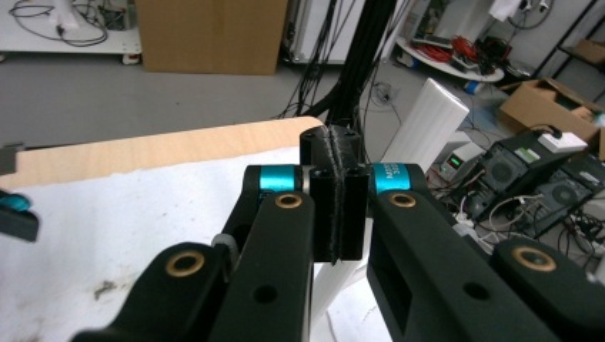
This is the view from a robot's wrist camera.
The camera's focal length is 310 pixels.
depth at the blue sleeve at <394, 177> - 0.3 ft.
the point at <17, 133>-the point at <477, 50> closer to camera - The point at <17, 133>.
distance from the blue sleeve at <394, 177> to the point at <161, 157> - 1.3 ft.
